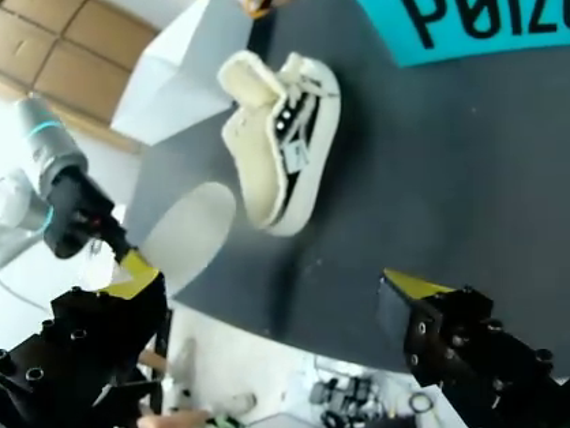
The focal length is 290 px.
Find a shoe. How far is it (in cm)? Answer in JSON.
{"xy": [280, 131], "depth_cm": 32.3}
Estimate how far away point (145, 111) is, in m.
0.621
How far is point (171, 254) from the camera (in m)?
0.316
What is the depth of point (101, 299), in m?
0.074
